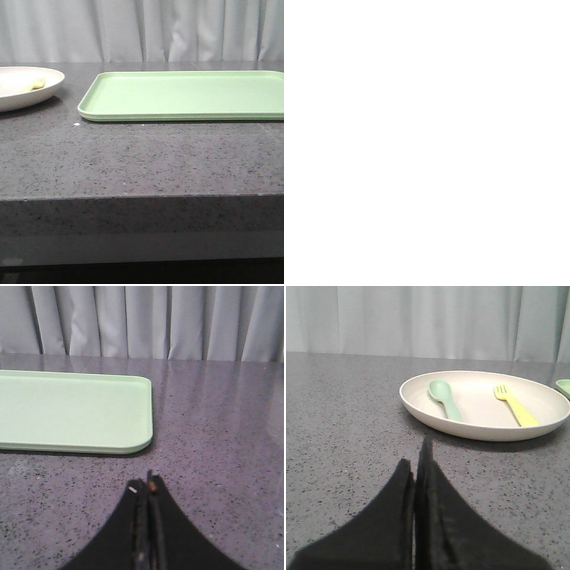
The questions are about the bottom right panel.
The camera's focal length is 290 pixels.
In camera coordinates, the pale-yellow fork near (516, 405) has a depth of 405 mm.
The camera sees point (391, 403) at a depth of 436 mm.
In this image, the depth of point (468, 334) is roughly 711 mm.
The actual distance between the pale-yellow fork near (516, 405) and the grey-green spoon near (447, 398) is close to 96 mm.
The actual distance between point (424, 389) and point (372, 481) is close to 225 mm.
